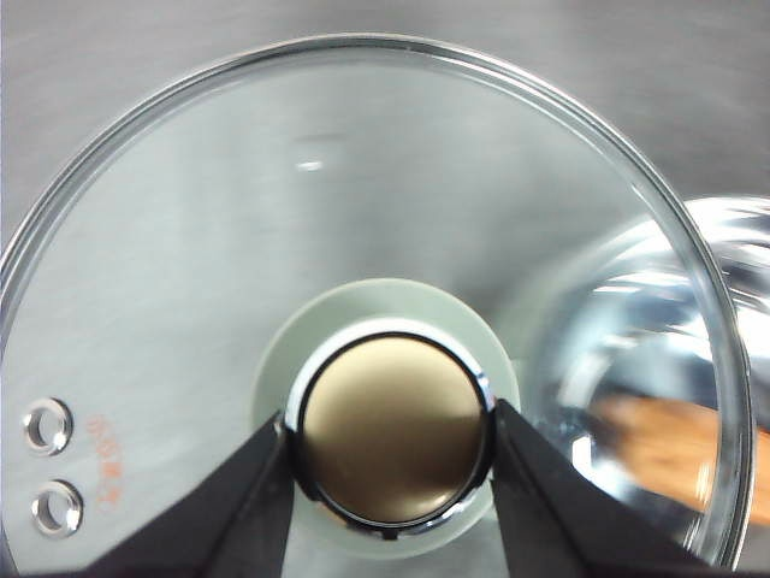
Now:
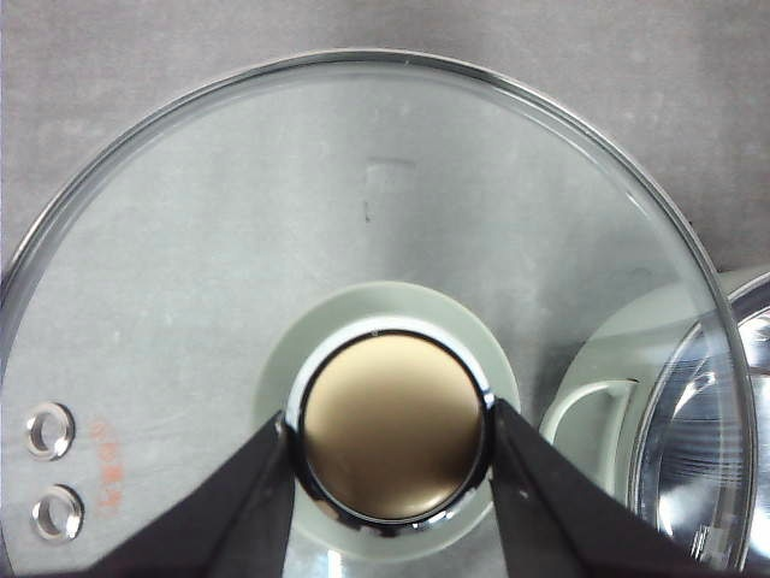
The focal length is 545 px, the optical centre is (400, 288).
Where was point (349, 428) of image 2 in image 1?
moved
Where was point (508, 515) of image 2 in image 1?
on the gripper
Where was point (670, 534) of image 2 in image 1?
hidden
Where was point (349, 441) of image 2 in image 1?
moved
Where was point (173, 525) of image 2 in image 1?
on the gripper
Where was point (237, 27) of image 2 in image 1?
[126, 50]
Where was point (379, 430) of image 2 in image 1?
moved
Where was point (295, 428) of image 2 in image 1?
on the gripper
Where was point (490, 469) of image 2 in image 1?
on the gripper
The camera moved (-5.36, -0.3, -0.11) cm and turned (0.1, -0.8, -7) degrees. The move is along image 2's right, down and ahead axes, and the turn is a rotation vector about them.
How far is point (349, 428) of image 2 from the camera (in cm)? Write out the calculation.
In image 1: it moved, so can't triangulate
Depth by eye ≈ 9.3 cm
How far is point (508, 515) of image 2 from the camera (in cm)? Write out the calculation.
In image 1: it moves with the camera, so can't triangulate
Depth by eye ≈ 8.8 cm
